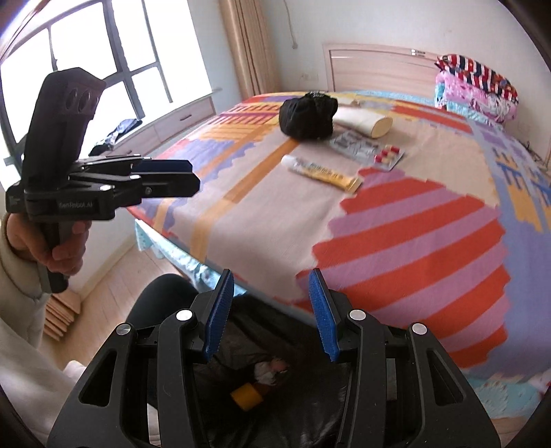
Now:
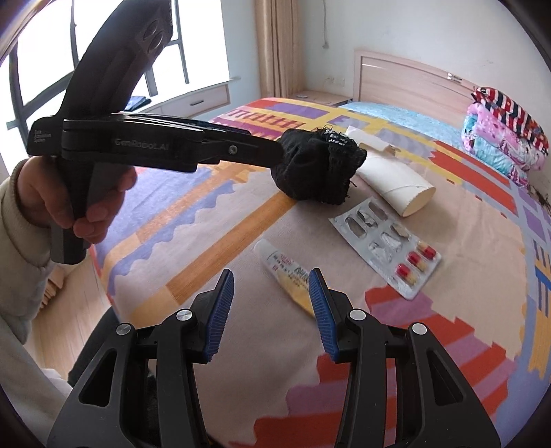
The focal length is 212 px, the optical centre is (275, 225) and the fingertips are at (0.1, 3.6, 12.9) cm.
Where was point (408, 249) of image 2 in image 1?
[379, 150]
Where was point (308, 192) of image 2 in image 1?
[308, 127]
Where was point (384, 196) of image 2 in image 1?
[356, 129]
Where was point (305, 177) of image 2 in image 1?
[303, 118]
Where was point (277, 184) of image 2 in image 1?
[286, 132]
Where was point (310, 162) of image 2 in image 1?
[306, 109]
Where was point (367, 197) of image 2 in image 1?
[345, 131]
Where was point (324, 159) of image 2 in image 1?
[313, 106]
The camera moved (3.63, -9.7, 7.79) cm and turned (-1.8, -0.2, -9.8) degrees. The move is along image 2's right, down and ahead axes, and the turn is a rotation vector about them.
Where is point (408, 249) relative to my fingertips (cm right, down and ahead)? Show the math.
Match in image 1: (379, 150)
Lens distortion: too large to triangulate
Depth by eye ≈ 15.2 cm
Right of the camera ≈ 11.2 cm
Down from the camera ≈ 2.0 cm
Offset = (right, down, depth) - fingertips = (11.2, 2.0, 15.2) - (0.1, 3.6, 12.9) = (11.1, -1.6, 2.3) cm
Would closing now pinch that exact spot? no
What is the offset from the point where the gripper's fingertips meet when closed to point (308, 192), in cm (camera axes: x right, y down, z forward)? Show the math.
Match in image 1: (308, 127)
Lens distortion: too large to triangulate
Depth by eye ≈ 17.1 cm
Right of the camera = (x - centre x) * depth / focal length = (308 - 275) * 17.1 / 212 = 2.7 cm
Down from the camera = (y - centre y) * depth / focal length = (192 - 225) * 17.1 / 212 = -2.7 cm
Offset = (right, down, depth) - fingertips = (2.7, -2.7, 17.1) - (0.1, 3.6, 12.9) = (2.6, -6.3, 4.2) cm
Would closing now pinch that exact spot? no
